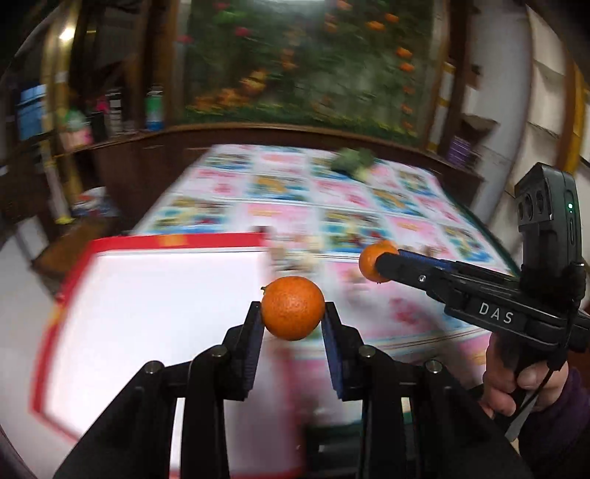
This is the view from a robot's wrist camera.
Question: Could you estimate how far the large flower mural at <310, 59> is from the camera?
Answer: around 1.023 meters

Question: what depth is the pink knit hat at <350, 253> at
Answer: not in the image

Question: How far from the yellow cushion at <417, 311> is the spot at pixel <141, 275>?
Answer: not found

